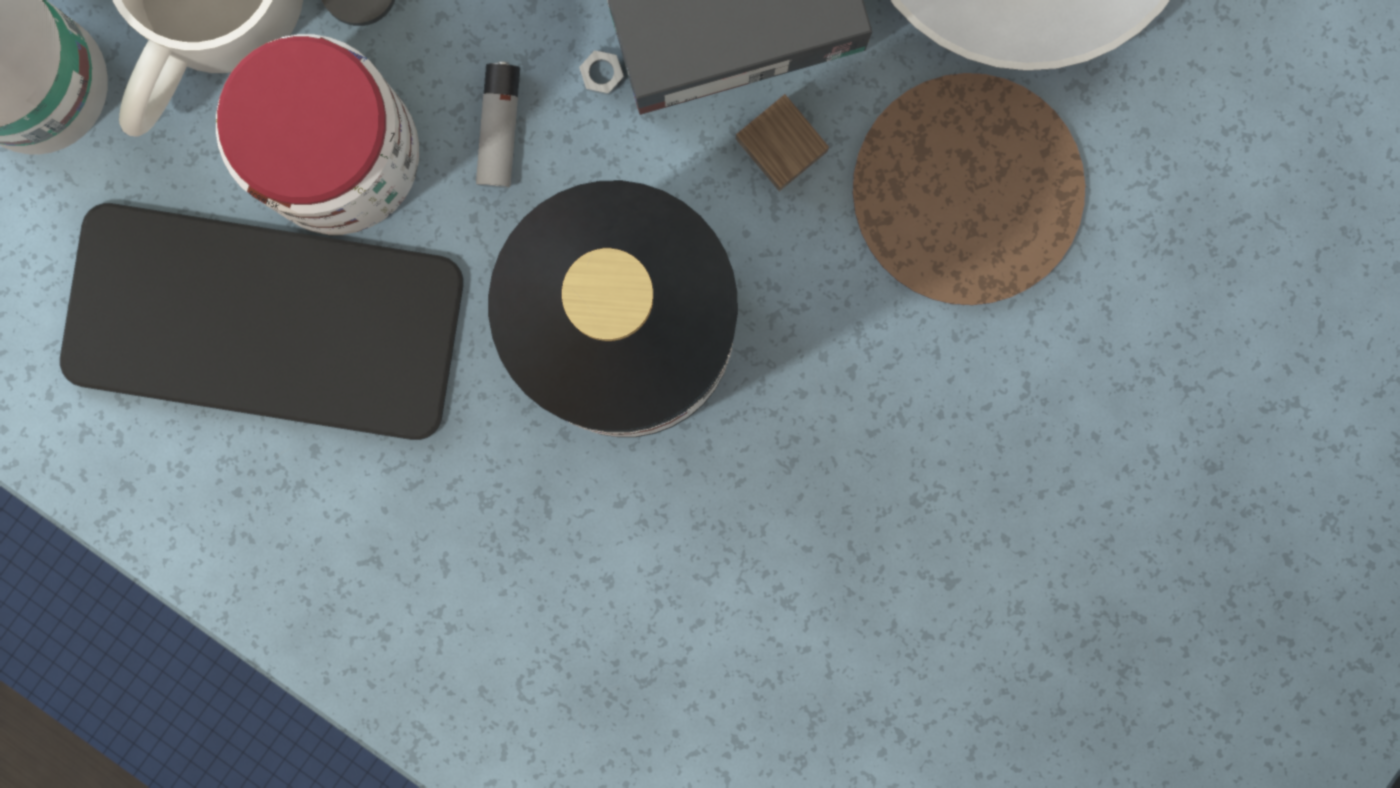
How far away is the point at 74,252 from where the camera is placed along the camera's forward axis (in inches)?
61.51

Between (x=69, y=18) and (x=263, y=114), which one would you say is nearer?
(x=263, y=114)

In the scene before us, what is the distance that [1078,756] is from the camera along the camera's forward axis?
1.56 meters

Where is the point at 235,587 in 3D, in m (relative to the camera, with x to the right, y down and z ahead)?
(-0.191, 0.080, 1.559)

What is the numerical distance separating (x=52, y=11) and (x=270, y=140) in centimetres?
11.1

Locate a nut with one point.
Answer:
[600, 58]

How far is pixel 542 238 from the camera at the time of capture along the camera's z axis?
4.290 ft

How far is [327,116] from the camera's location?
55.75 inches

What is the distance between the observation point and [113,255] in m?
1.55

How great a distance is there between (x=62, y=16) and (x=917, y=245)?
1.175 feet

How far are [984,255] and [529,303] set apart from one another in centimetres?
31.4

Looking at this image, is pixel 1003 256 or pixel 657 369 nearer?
pixel 657 369

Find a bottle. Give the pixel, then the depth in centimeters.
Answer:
(614, 308), 125.0 centimeters

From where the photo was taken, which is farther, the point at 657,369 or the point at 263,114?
the point at 263,114

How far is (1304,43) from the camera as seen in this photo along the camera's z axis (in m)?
1.56

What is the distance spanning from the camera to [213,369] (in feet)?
5.09

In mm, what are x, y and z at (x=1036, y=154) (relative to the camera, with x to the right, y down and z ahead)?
(139, -99, 1559)

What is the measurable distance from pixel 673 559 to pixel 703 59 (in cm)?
21.1

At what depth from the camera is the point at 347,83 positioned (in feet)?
4.65
